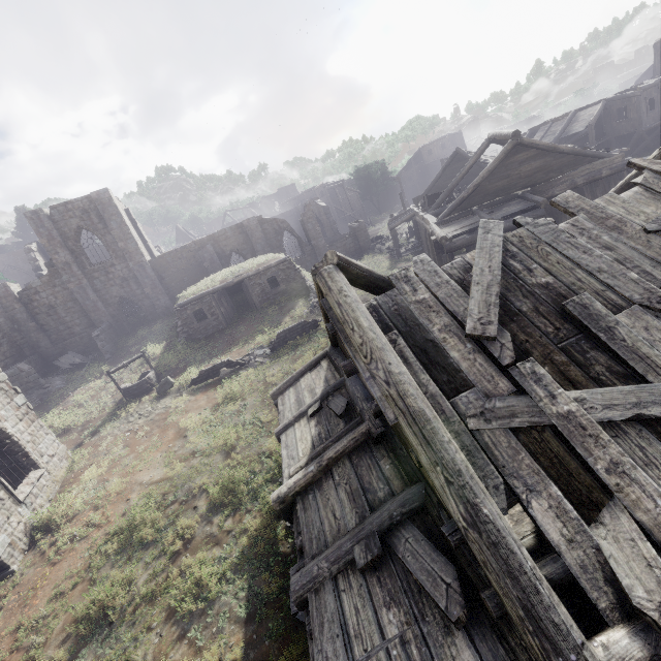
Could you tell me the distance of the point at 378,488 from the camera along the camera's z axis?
5.31m

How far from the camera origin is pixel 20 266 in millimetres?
45219

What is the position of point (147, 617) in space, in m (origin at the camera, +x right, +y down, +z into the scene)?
(-4.47, 6.99, 8.06)

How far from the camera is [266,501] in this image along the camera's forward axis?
33.9ft

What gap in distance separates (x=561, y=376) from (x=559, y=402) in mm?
422

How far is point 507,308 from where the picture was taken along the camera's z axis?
469cm

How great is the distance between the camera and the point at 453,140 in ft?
193

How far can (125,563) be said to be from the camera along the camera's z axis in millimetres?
9633

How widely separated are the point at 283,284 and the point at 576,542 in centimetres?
2216

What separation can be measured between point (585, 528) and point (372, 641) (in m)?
2.59

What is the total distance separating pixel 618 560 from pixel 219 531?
386 inches

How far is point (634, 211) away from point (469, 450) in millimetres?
4722

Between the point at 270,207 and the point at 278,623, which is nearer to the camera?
the point at 278,623

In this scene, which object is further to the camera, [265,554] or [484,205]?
[484,205]

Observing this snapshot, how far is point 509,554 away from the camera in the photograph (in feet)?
9.78

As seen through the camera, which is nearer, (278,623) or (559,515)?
(559,515)

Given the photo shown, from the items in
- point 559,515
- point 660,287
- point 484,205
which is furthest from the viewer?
point 484,205

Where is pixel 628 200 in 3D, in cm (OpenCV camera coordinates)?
(477, -207, 529)

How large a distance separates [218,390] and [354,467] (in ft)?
41.6

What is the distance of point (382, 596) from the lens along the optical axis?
158 inches

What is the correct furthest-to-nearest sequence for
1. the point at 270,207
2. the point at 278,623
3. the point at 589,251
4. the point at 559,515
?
the point at 270,207
the point at 278,623
the point at 589,251
the point at 559,515

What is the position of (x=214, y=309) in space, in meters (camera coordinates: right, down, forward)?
(-8.00, -1.46, 22.75)

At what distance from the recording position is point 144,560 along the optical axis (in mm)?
9562
